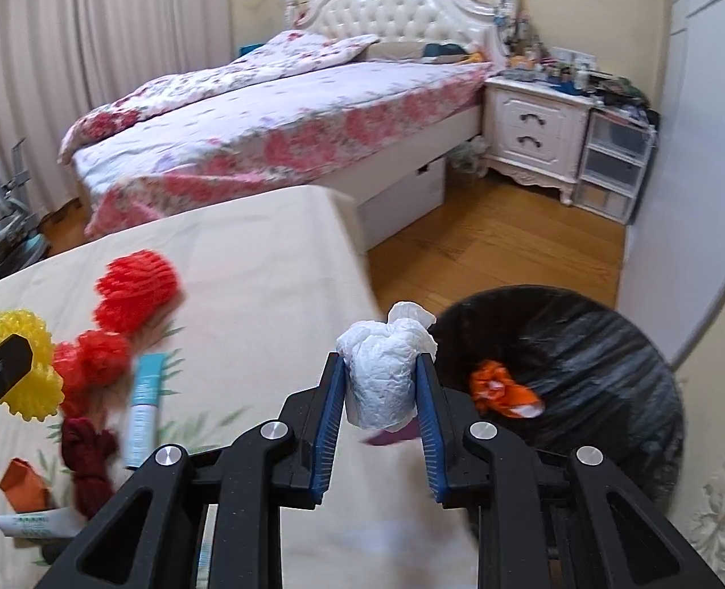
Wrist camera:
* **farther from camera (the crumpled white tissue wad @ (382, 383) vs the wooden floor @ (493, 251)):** wooden floor
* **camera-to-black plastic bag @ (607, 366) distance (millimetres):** 290
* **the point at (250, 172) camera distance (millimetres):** 733
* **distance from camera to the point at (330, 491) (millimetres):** 156
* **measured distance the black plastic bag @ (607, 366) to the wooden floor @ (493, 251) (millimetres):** 1083
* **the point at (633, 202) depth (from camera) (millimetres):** 1296
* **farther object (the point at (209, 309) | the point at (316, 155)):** point at (316, 155)
